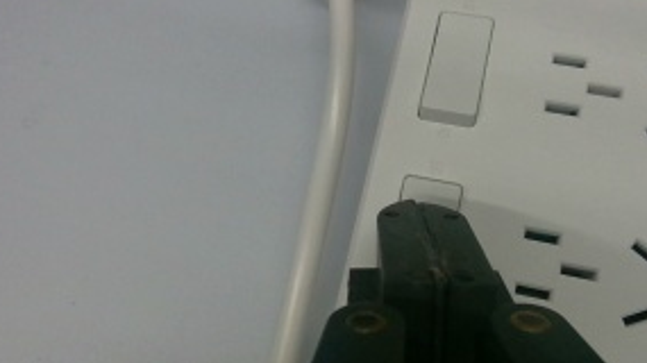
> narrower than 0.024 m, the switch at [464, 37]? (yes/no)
Yes
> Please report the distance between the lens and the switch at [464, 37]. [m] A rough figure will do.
~0.12 m
